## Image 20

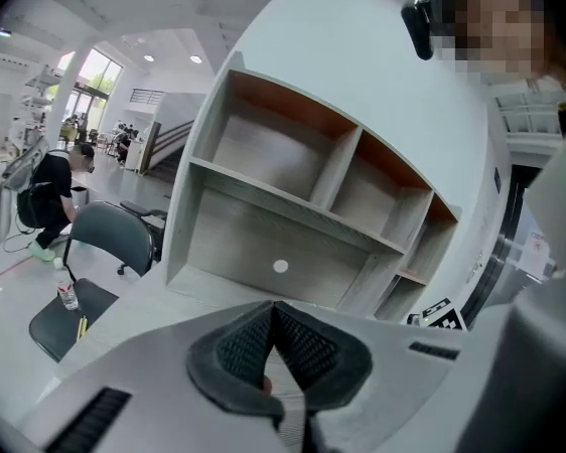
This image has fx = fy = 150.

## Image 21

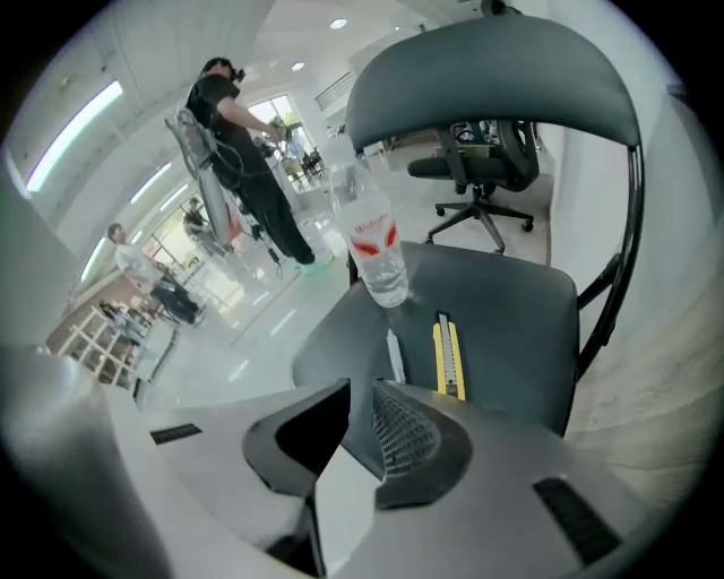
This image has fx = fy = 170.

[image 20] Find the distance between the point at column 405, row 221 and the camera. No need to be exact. Estimated at 43 cm.
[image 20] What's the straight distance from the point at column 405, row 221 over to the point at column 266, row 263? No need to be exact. It comes to 48 cm.
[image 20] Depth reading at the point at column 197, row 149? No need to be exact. Depth: 28 cm.
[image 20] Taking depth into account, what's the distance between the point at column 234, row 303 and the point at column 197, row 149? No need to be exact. Straight line: 41 cm.
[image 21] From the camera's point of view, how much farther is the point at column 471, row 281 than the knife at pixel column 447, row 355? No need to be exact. Roughly 6 cm farther from the camera.
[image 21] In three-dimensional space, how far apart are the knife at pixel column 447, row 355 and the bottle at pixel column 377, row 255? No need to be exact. About 15 cm, straight-line.
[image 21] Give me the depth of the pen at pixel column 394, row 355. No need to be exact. Approximately 21 cm.
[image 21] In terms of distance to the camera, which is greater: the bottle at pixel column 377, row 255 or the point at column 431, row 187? My answer is the point at column 431, row 187.
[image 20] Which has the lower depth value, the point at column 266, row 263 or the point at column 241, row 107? That would be the point at column 241, row 107.
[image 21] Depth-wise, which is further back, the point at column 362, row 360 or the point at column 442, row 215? The point at column 442, row 215.
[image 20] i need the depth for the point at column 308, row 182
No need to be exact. 44 cm or so.
